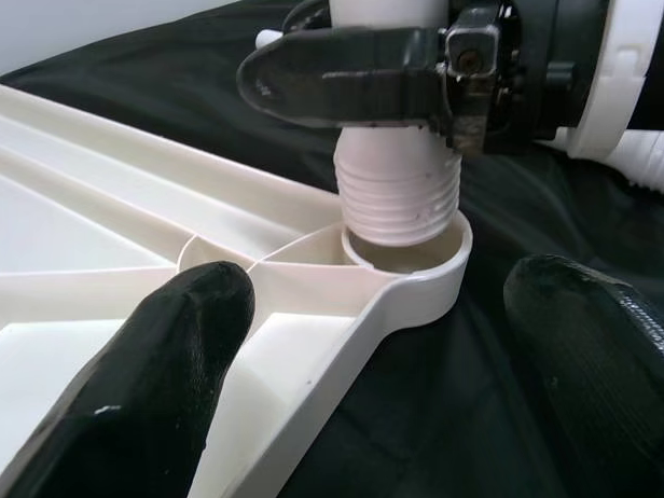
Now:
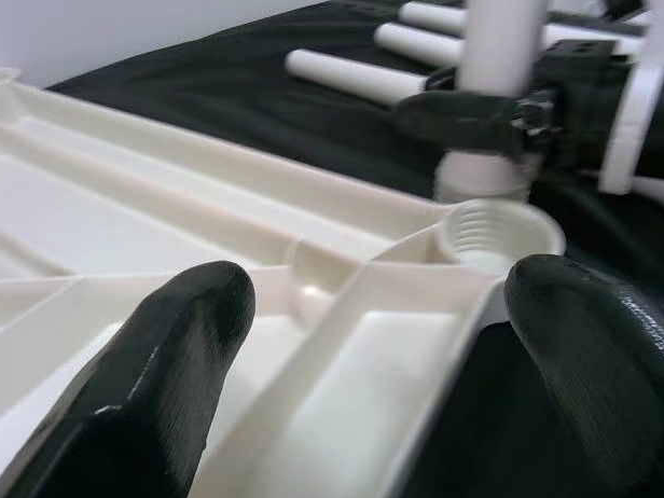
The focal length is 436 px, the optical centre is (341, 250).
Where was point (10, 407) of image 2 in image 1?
out of view
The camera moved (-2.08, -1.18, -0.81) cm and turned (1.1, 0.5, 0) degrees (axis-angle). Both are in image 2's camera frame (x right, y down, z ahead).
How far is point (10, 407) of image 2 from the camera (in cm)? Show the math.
Same point in image 1: out of view, so can't triangulate
Depth by eye ≈ 15.8 cm
